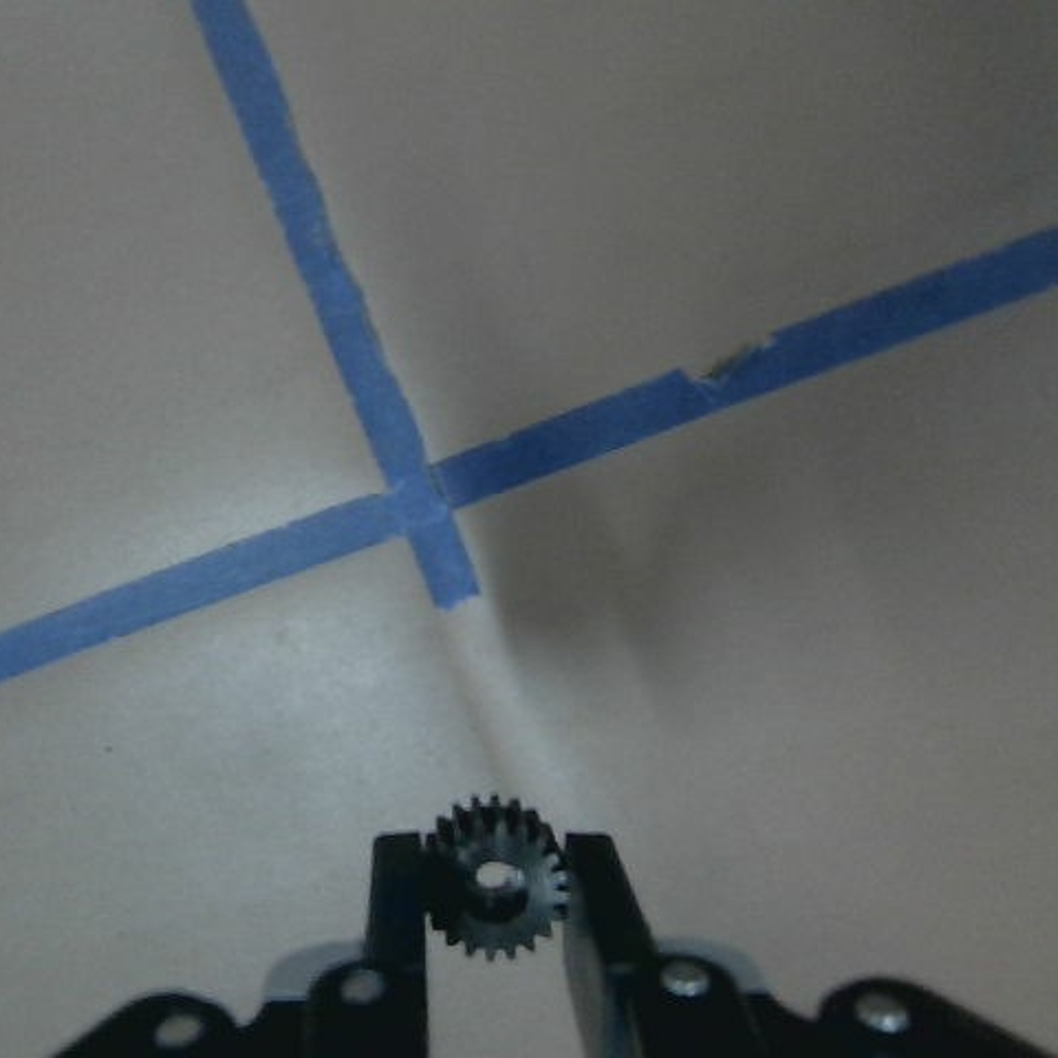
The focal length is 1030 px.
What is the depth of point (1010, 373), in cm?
18.1
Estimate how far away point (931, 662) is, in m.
0.194
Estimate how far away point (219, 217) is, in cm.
19.2
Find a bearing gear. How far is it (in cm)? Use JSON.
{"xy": [497, 865], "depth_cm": 15.8}
